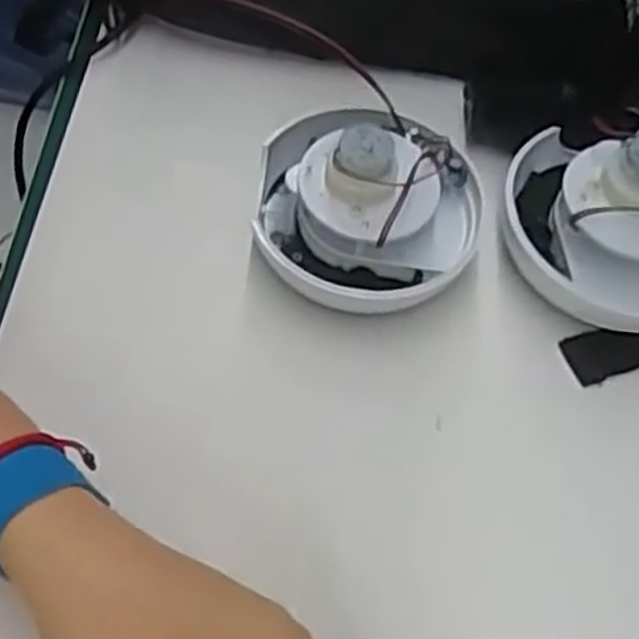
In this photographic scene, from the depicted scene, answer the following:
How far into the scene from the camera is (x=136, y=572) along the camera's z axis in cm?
29.8

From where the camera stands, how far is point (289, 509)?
0.42 meters

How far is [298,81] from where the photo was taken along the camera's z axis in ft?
1.68

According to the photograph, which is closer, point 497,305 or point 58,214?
point 497,305

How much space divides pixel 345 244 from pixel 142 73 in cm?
18.2

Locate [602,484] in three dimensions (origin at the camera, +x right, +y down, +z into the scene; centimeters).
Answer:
(11.8, 6.8, 41.6)

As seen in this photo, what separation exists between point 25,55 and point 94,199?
1.322 ft

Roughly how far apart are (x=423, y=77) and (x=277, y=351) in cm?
19.2

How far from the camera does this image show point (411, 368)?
16.30 inches

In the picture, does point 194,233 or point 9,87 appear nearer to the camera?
point 194,233

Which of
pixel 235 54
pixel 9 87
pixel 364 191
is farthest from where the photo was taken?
pixel 9 87

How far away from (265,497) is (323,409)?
4.9cm

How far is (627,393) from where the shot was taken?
43.2cm

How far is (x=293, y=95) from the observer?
0.52m

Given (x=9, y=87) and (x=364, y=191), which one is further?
(x=9, y=87)

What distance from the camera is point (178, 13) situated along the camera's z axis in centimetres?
49.3

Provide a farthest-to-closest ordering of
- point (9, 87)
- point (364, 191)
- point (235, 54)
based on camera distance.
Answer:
point (9, 87)
point (235, 54)
point (364, 191)

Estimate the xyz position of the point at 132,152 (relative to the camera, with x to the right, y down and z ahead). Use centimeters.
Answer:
(-11.1, -10.0, 52.6)

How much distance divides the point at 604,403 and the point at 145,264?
26.5 cm

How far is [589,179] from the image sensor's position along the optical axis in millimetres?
430

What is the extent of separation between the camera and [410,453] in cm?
41.2

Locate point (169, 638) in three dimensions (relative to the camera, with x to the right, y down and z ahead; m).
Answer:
(-0.048, 0.099, 0.292)

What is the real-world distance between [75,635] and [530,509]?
20.6 cm
